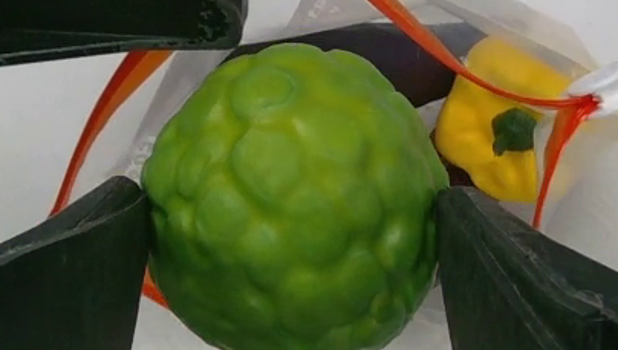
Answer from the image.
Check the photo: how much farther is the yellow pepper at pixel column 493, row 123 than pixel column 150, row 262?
158 millimetres.
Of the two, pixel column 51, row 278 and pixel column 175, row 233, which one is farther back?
Pixel column 175, row 233.
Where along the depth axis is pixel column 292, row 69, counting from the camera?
132 millimetres.
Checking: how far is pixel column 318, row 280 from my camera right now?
122 millimetres.
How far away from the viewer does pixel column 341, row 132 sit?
125 millimetres.
